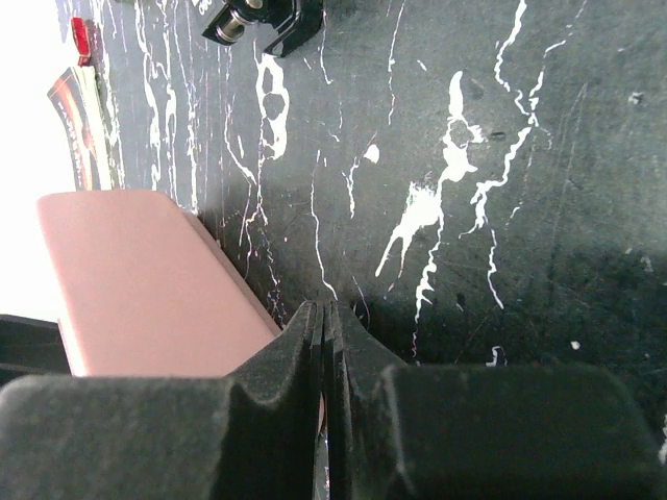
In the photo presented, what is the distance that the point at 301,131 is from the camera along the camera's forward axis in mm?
156

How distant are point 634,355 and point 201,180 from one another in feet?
0.730

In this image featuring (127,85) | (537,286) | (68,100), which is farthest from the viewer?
(68,100)

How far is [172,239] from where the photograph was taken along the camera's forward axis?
21.4 centimetres

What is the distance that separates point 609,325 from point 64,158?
0.717 metres

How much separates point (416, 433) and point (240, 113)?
0.188 meters

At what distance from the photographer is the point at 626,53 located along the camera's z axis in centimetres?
7.4

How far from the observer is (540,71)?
8.6 centimetres

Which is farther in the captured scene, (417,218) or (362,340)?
(417,218)

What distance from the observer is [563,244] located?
8.8 cm

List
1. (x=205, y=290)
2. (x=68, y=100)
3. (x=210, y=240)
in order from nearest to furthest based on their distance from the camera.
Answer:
(x=205, y=290), (x=210, y=240), (x=68, y=100)

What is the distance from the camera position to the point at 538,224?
9.1cm

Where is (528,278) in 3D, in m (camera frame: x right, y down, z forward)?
(0.045, 0.006, 0.095)

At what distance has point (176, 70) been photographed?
24.6 centimetres

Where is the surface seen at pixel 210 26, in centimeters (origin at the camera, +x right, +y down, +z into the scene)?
(-4.1, -7.6, 13.5)

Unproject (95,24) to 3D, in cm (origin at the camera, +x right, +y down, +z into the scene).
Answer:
(-23.1, -22.2, 39.2)

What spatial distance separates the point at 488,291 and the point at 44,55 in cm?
69.6

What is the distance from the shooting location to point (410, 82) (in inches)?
4.44

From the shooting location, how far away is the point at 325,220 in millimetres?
153

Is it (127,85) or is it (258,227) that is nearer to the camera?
(258,227)

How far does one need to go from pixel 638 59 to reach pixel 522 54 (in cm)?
2.2

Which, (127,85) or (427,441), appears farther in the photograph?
(127,85)

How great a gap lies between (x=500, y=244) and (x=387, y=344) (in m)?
0.055
